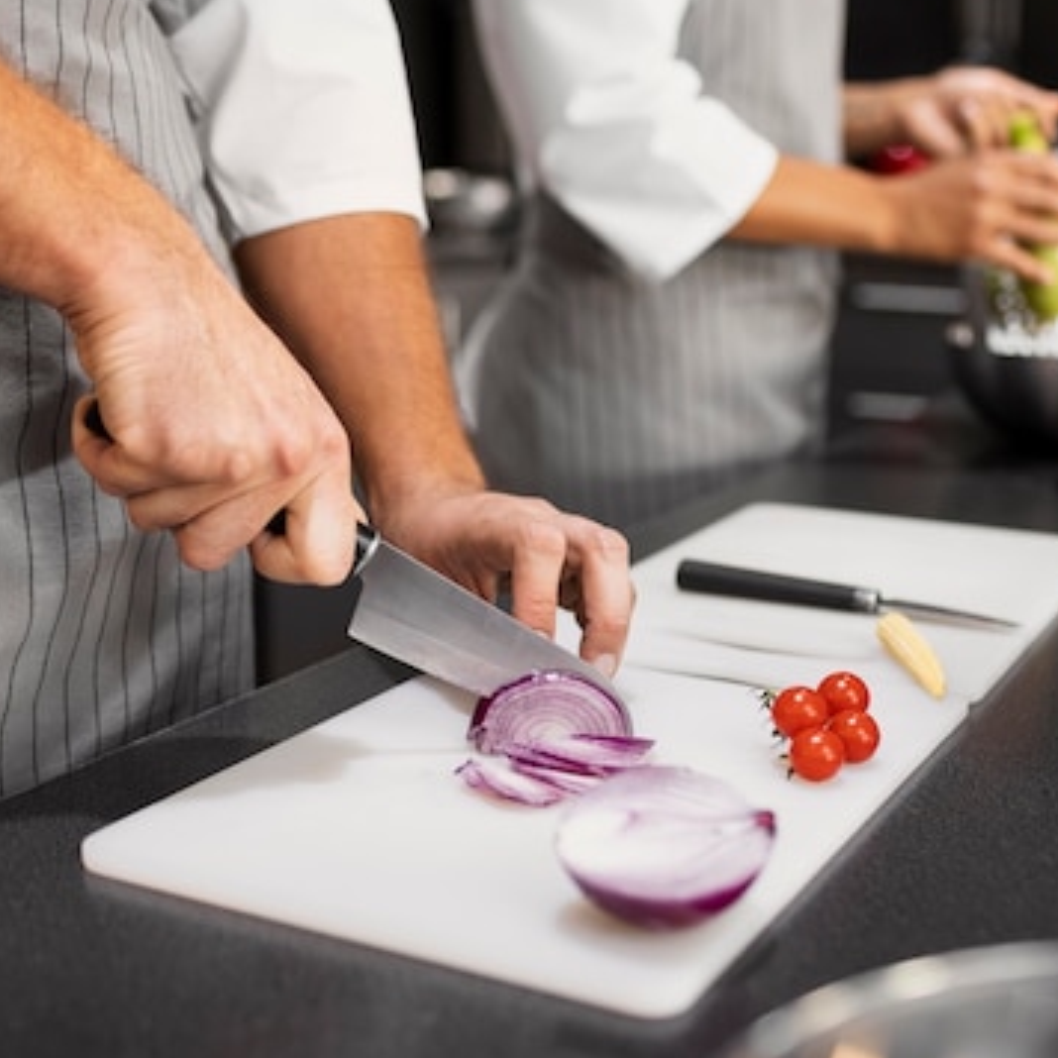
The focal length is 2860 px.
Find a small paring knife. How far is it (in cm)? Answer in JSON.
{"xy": [818, 595], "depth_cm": 148.4}
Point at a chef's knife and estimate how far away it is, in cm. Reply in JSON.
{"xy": [435, 619], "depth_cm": 131.4}
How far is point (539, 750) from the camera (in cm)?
124.2
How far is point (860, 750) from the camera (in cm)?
124.5
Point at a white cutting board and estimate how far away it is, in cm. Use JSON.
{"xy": [503, 869], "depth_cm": 114.5}
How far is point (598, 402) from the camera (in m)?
2.19
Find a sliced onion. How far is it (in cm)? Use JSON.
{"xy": [664, 845], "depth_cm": 109.3}
